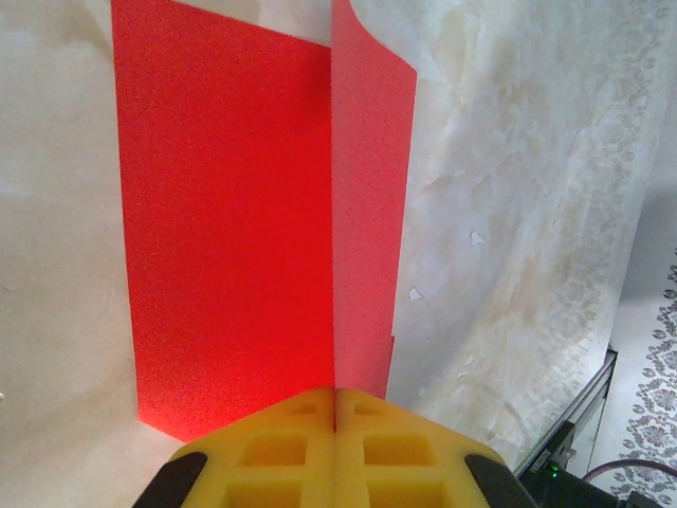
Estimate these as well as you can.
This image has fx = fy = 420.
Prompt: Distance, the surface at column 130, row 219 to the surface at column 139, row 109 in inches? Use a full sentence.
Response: From the surface at column 130, row 219 to the surface at column 139, row 109 it is 0.9 inches.

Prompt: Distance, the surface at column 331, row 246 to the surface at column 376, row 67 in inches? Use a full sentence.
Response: From the surface at column 331, row 246 to the surface at column 376, row 67 it is 2.2 inches.

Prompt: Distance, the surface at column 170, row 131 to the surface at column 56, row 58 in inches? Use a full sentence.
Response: From the surface at column 170, row 131 to the surface at column 56, row 58 it is 0.9 inches.

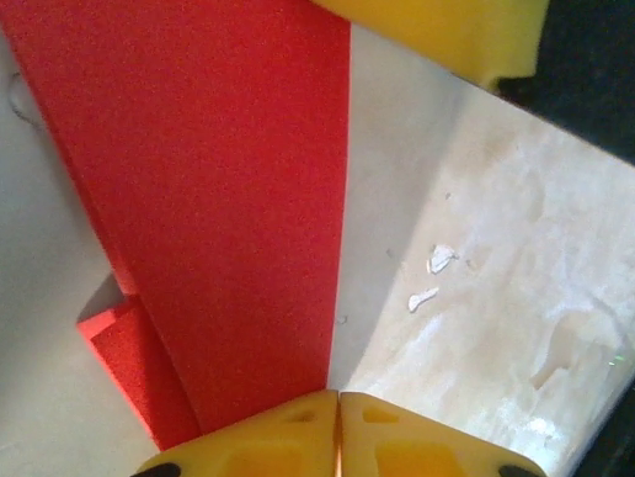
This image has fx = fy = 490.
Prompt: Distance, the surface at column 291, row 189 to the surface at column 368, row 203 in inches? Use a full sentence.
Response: From the surface at column 291, row 189 to the surface at column 368, row 203 it is 0.7 inches.

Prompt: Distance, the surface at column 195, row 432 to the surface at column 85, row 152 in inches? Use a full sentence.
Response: From the surface at column 195, row 432 to the surface at column 85, row 152 it is 1.8 inches.

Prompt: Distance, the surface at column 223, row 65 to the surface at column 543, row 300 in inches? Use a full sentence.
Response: From the surface at column 223, row 65 to the surface at column 543, row 300 it is 5.2 inches.

